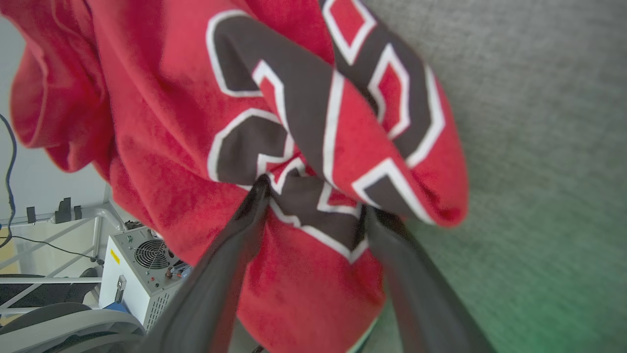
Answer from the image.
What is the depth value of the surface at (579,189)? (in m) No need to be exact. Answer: roughly 0.05 m
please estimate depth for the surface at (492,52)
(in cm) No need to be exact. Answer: roughly 5 cm
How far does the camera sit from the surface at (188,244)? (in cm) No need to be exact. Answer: roughly 12 cm
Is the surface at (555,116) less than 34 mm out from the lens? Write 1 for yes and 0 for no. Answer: 0
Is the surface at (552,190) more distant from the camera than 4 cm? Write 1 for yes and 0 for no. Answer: 1
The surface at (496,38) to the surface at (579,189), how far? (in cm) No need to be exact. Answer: roughly 4 cm
